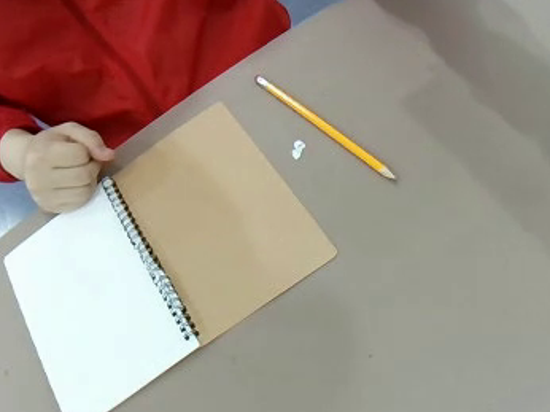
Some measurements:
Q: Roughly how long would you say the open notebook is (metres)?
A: 0.279
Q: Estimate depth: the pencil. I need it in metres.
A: 0.501
